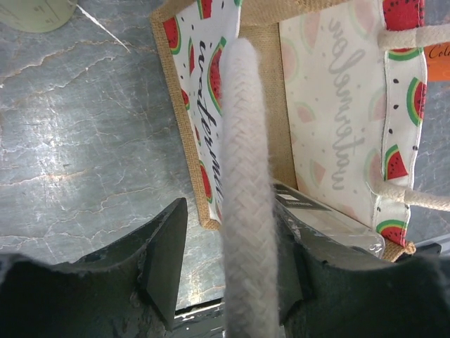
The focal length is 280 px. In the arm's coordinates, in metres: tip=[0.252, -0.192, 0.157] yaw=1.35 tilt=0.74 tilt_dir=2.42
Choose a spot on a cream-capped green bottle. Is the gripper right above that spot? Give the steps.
Cream-capped green bottle: at (27, 15)
Where the gripper would land: (168, 155)
Gap right in the image ≈ -0.102 m
Gap up in the image ≈ 0.118 m
Image right, in the arm's axes = (cos(yaw), sin(yaw)) = (cos(1.35), sin(1.35)) = (0.219, 0.976)
Image up, in the arm's axes = (-sin(yaw), cos(yaw)) = (-0.976, 0.219)
Move = gap right × image right + gap up × image up = -0.102 × (0.219, 0.976) + 0.118 × (-0.976, 0.219) = (-0.138, -0.074) m
New position = tip + move = (0.252, -0.192) + (-0.138, -0.074) = (0.114, -0.266) m
Length of the move = √((-0.138)² + (-0.074)²) = 0.157 m
Lined up (within 0.02 m)? 0.157 ≥ 0.02, so no
